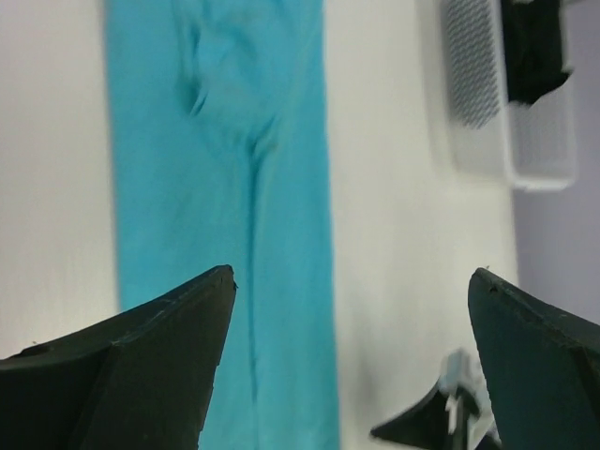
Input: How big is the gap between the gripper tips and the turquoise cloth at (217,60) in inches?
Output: 11.9
